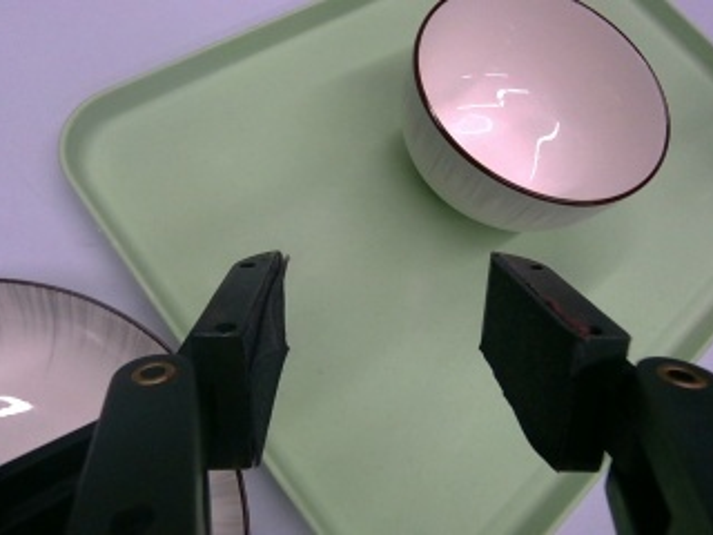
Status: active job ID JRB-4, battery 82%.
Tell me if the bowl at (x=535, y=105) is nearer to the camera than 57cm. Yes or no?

Yes

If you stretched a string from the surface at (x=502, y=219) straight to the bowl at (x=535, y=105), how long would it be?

It's about 7.7cm.

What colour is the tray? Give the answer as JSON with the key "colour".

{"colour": "green"}

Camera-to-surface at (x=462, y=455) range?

The surface at (x=462, y=455) sits about 20.7cm away.

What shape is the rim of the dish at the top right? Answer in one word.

Round

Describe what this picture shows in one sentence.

A black two-fingered gripper is open above a light green tray holding a white bowl with a dark rim, with another dark-rimmed dish partly visible at the left on a pale purple surface.

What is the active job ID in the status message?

The active job ID is JRB-4.

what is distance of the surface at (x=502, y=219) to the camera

I'd estimate 20.5cm.

